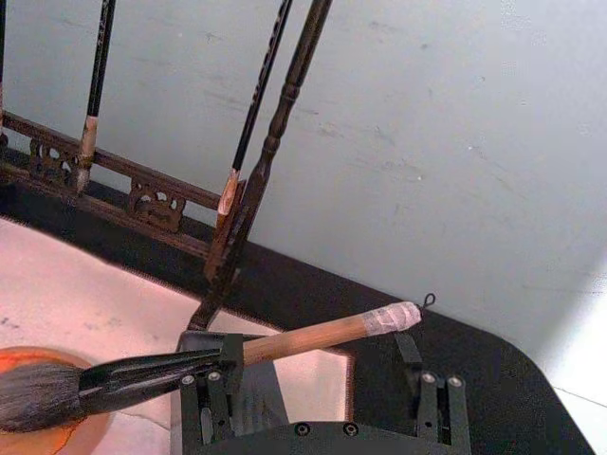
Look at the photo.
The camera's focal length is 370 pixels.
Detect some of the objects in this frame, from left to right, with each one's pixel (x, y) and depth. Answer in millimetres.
1. white felt mat: [54, 294]; 294 mm
2. wooden brush rack: [155, 206]; 316 mm

